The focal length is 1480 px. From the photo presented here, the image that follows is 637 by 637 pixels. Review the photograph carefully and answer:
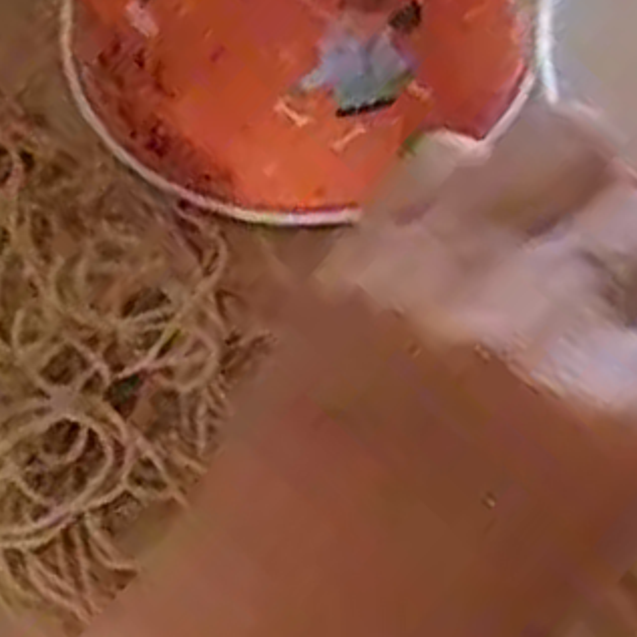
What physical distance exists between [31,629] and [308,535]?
81 mm

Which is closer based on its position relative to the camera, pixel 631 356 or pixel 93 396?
pixel 631 356

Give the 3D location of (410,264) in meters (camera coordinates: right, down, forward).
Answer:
(0.017, -0.010, 0.265)

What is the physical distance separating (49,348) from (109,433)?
3.0 cm

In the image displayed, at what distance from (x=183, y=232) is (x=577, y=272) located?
0.223 metres

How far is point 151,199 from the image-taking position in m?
0.469

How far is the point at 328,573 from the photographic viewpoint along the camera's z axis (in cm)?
42.0

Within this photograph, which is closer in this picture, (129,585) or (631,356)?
(631,356)

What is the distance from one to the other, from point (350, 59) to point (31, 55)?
0.419 feet

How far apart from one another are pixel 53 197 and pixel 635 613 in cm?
21.4

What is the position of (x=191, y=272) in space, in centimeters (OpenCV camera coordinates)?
(-3.8, -1.4, 44.2)

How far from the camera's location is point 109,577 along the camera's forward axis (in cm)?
41.8

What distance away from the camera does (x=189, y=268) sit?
0.443 meters

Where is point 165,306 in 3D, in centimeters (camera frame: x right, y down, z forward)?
(-4.5, -0.4, 43.6)

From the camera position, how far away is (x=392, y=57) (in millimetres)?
416

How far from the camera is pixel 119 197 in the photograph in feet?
1.516

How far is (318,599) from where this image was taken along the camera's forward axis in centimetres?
42.0

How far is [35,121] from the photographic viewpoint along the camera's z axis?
47.3 centimetres

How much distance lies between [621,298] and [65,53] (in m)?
0.278

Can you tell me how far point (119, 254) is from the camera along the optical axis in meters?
0.444
